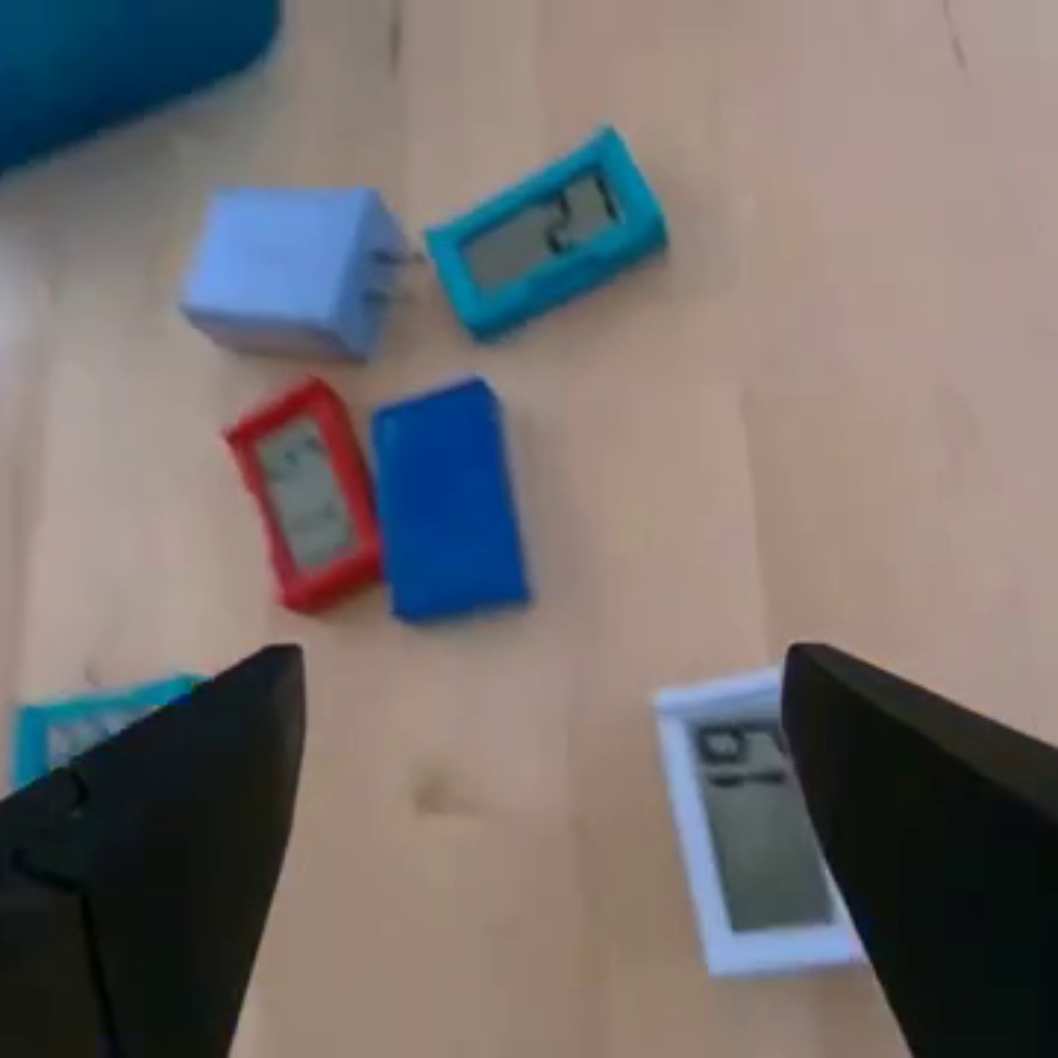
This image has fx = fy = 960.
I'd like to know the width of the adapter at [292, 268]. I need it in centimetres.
6.4 cm
